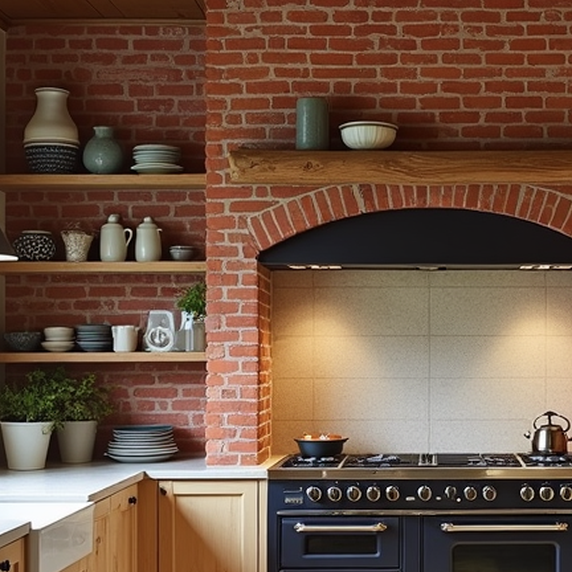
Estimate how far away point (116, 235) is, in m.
5.328
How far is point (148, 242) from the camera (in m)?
5.336
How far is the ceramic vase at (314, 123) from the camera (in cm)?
489.5
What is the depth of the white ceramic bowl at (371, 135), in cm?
487.9
